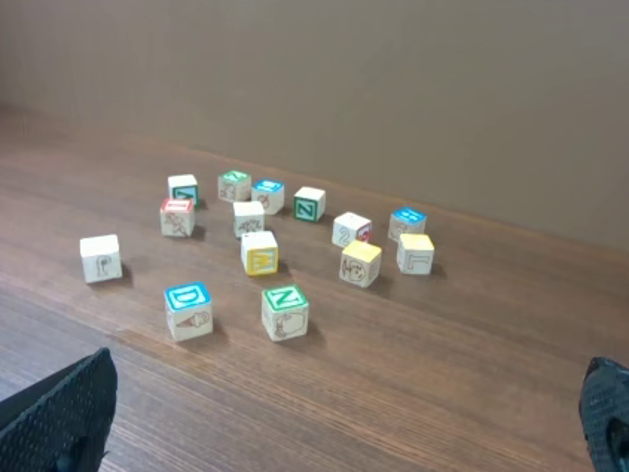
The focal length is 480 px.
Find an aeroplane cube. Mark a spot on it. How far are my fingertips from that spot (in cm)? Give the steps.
Where the fingertips would meet: at (348, 380), depth ≈ 9.5 cm
Aeroplane cube: at (362, 255), depth ≈ 45.6 cm
Forward = object depth - fingertip depth = 45.6 - 9.5 = 36.1 cm
Right of the fingertips ≈ 1.2 cm
Down from the fingertips ≈ 1.5 cm
Total distance = √(forward² + right² + down²) = √(36.1² + 1.2² + 1.5²) = 36.2 cm
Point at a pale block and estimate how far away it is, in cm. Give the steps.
Pixel: (97, 247)
Edges: (98, 236), (104, 279)
Apparent size = √((104 - 98)² + (279 - 236)²) = 43 px
Real size ≈ 3.9 cm
Depth = focal length × real size / apparent size = 480 × 3.9 / 43 = 43.5 cm
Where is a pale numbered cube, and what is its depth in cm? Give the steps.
Pixel: (186, 295)
Edges: (186, 285), (191, 337)
Apparent size = √((191 - 186)² + (337 - 285)²) = 52 px
Real size ≈ 4.0 cm
Depth = focal length × real size / apparent size = 480 × 4.0 / 52 = 36.9 cm
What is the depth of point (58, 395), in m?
0.08
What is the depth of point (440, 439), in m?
0.31
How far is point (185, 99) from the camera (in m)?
0.75
